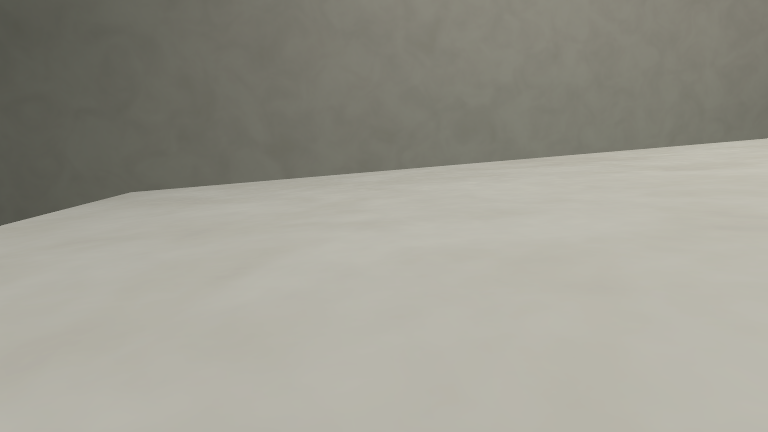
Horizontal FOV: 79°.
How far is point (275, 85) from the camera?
4.442 m

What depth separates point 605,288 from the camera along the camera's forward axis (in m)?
0.319

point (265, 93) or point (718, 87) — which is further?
point (718, 87)

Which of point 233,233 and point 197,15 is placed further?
point 197,15

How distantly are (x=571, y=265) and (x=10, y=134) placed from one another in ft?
16.743

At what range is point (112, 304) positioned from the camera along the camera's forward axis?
36.6 centimetres

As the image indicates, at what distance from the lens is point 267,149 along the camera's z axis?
4509 millimetres

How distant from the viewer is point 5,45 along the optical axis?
398.7cm

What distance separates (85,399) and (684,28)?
252.72 inches

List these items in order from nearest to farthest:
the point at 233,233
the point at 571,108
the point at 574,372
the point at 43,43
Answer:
the point at 574,372
the point at 233,233
the point at 43,43
the point at 571,108

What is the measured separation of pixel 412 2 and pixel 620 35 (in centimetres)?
232.5

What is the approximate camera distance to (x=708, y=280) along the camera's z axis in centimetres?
32.0

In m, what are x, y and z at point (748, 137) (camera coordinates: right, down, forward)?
(4.315, -0.929, 5.517)

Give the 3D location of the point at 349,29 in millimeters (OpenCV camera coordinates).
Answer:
(-333, -1800, 4499)

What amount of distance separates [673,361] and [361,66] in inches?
182.22

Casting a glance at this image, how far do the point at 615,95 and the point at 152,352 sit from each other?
18.754 feet

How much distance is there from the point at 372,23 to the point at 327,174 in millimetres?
1531

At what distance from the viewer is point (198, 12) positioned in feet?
13.885

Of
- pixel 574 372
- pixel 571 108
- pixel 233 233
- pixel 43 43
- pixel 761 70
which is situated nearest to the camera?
pixel 574 372

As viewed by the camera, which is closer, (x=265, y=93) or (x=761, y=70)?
(x=265, y=93)

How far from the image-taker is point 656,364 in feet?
0.700

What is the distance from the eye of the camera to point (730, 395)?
7.29 inches

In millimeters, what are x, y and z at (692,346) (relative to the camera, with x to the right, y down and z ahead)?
(151, 64, 228)
